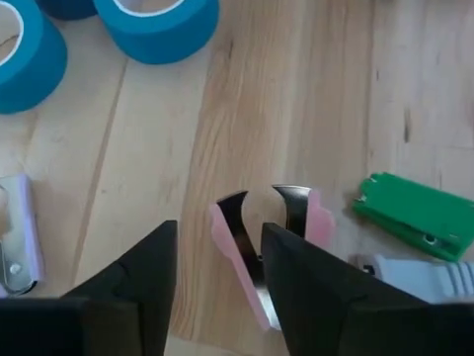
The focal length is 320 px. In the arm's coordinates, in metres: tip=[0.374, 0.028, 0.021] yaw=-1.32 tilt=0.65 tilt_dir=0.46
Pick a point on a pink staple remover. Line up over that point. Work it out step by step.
Pink staple remover: at (309, 221)
Spot straight below the gripper: (224, 240)
Offset right in the image ≈ 0.034 m
Offset up in the image ≈ 0.008 m
Image right, in the arm's axes = (cos(yaw), sin(yaw)) = (cos(-1.32), sin(-1.32)) = (0.248, -0.969)
Image up, in the arm's axes = (-sin(yaw), cos(yaw)) = (0.969, 0.248)
Move = offset right × image right + offset up × image up = 0.034 × (0.248, -0.969) + 0.008 × (0.969, 0.248) = (0.016, -0.031) m
Target = tip + move = (0.374, 0.028) + (0.016, -0.031) = (0.390, -0.003) m
Distance to move = √(0.016² + (-0.031)²) = 0.035 m
Lined up before the move (within 0.02 m)? 0.035 ≥ 0.02, so no
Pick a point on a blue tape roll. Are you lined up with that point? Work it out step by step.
Blue tape roll: at (10, 84)
Spot straight below the gripper: (224, 240)
Offset right in the image ≈ -0.102 m
Offset up in the image ≈ 0.075 m
Image right, in the arm's axes = (cos(yaw), sin(yaw)) = (cos(-1.32), sin(-1.32)) = (0.248, -0.969)
Image up, in the arm's axes = (-sin(yaw), cos(yaw)) = (0.969, 0.248)
Move = offset right × image right + offset up × image up = -0.102 × (0.248, -0.969) + 0.075 × (0.969, 0.248) = (0.047, 0.117) m
Target = tip + move = (0.374, 0.028) + (0.047, 0.117) = (0.421, 0.145) m
Distance to move = √(0.047² + 0.117²) = 0.126 m
Lined up (within 0.02 m)? 0.126 ≥ 0.02, so no
